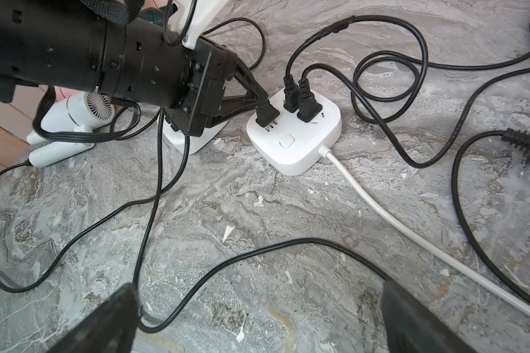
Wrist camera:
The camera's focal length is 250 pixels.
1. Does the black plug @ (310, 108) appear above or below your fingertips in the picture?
Above.
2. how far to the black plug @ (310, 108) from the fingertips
8.8 inches.
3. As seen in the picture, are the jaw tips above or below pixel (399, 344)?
Above.
